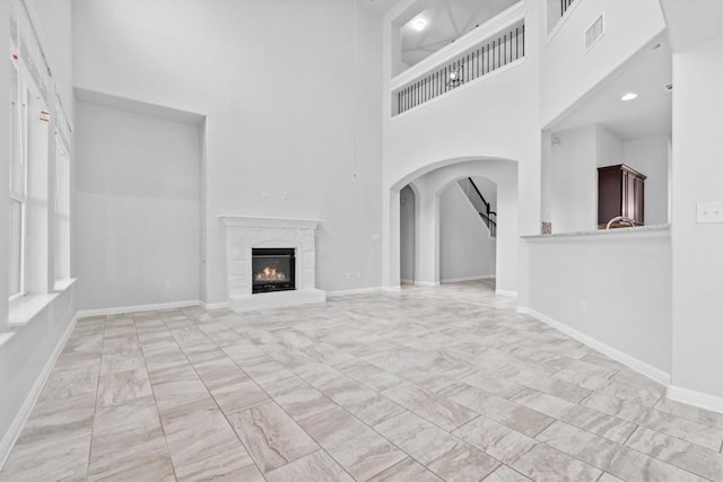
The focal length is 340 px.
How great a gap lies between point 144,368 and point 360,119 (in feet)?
20.4

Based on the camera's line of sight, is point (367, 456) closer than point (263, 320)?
Yes

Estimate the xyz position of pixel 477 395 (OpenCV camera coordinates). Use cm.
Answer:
(79, 106, 231)

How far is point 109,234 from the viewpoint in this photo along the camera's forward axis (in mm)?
5125

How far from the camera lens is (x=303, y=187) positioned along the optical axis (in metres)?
6.56

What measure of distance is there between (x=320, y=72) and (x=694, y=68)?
5954 mm

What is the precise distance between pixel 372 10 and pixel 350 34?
97cm

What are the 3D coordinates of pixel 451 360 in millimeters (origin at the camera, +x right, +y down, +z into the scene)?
(802, 1069, 3020)

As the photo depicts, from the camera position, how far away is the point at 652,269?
8.77 ft

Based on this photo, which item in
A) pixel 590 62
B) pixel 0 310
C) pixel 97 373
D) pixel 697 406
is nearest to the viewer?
pixel 0 310

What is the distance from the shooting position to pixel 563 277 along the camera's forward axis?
159 inches

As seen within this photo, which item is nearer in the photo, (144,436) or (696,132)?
(144,436)

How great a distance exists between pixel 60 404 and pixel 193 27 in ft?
18.4

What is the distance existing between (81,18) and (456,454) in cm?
665

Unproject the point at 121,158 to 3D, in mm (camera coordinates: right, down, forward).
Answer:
(-3725, -1280, 5246)

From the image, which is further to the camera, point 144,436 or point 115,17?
point 115,17

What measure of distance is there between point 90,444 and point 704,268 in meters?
3.74

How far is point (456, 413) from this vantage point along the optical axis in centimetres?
206

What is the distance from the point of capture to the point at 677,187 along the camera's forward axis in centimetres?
228

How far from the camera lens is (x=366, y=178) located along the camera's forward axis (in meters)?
7.53

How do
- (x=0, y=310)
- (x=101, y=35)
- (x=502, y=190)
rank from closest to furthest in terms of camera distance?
(x=0, y=310) < (x=101, y=35) < (x=502, y=190)

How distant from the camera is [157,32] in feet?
17.0

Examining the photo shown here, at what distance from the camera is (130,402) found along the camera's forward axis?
7.34ft
